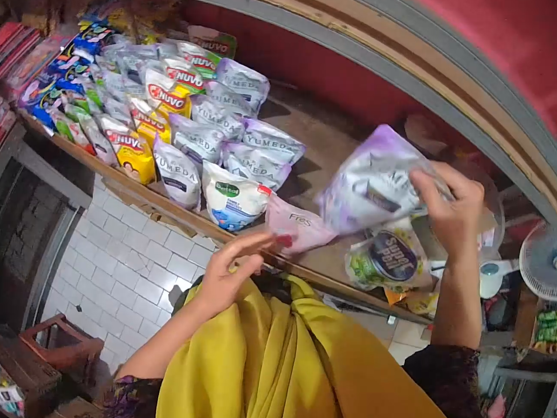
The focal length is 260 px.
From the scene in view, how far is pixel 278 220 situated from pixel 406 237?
0.808 ft

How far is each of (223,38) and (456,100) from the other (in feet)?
1.755

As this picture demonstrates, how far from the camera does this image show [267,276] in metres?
0.593

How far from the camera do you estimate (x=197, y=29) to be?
20.30 inches

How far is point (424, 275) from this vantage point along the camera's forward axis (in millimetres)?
438

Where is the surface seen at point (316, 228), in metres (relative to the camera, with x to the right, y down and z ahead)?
(0.070, 0.036, 0.476)

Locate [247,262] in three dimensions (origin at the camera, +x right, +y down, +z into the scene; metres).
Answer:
(-0.040, 0.068, 0.328)

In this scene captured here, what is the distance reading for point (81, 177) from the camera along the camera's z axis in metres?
1.209

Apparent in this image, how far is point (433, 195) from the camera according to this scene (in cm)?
24.8

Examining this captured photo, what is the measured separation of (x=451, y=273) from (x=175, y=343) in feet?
1.207

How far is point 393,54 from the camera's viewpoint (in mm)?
256

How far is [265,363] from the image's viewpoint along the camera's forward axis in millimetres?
223

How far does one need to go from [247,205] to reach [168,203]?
22.3cm

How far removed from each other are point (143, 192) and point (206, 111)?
0.252 metres

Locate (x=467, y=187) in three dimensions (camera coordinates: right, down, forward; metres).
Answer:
(0.195, -0.020, 0.220)

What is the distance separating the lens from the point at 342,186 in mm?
330

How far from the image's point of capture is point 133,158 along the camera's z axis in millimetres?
490
